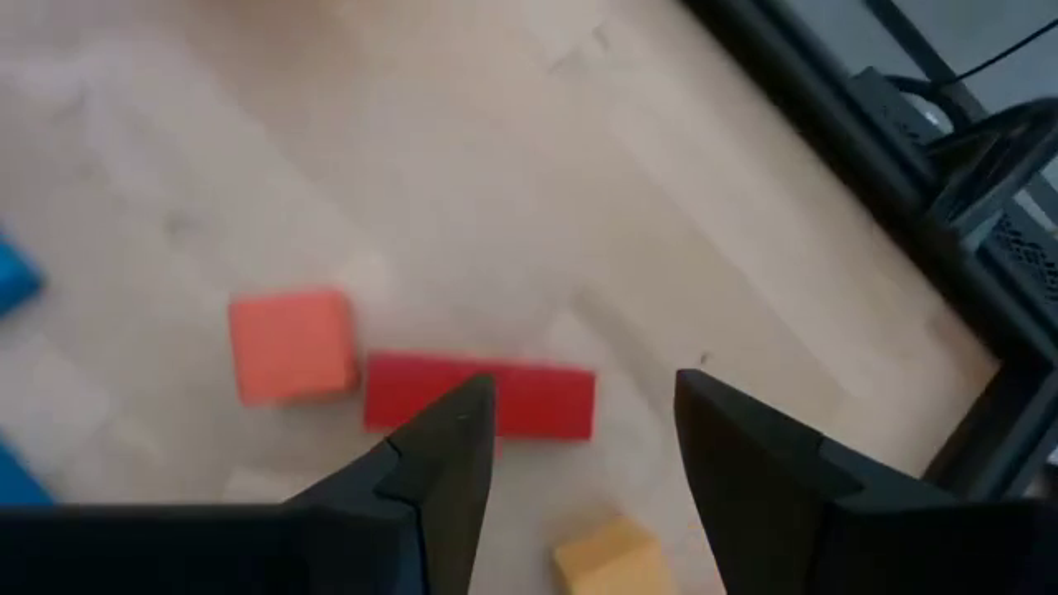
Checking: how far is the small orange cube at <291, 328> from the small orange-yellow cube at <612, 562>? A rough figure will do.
Around 12 cm, point to point.

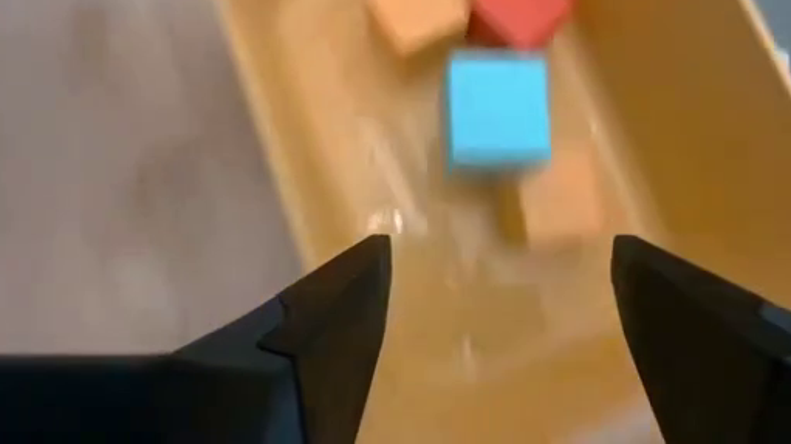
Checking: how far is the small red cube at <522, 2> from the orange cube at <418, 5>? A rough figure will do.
Around 4 cm, point to point.

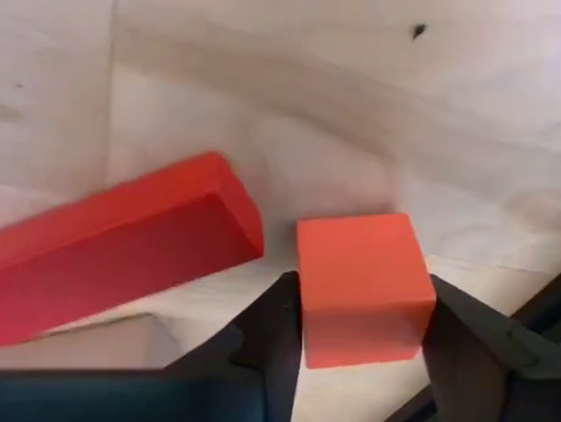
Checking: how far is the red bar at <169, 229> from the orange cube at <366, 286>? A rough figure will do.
Around 4 cm, point to point.

